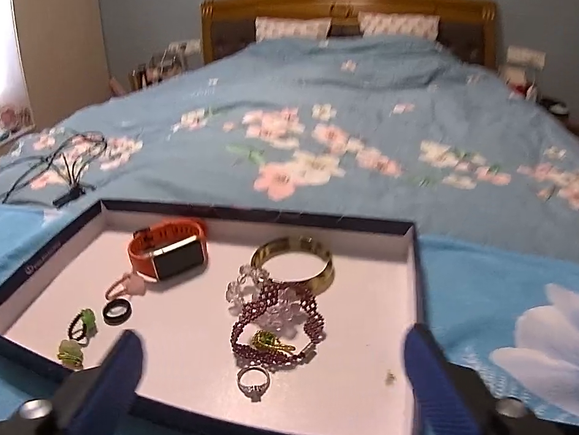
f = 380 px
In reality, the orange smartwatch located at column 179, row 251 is 2.5 inches wide.
